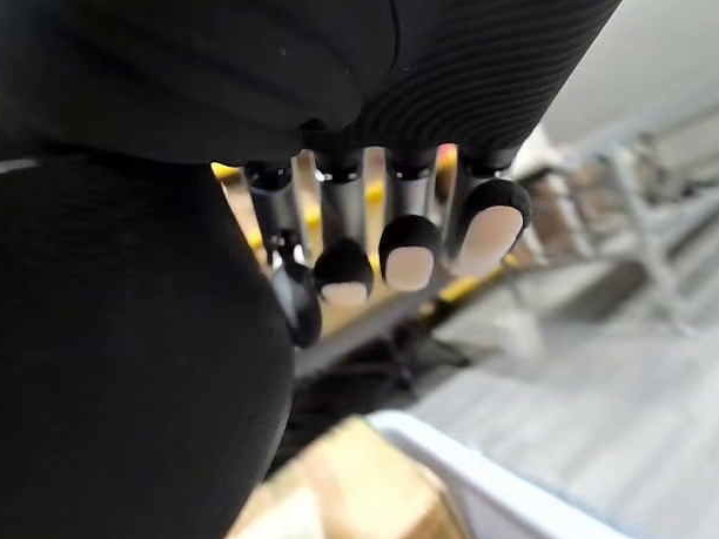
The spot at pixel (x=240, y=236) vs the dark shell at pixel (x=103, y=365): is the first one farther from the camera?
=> Yes.
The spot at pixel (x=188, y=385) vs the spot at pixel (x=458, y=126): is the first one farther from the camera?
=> No.
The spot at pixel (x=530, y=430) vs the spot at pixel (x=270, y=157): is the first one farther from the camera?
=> Yes.
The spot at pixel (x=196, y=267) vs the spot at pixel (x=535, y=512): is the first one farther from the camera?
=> No.
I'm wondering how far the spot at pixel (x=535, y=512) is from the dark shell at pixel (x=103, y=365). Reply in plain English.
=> That's roughly 8.2 inches.
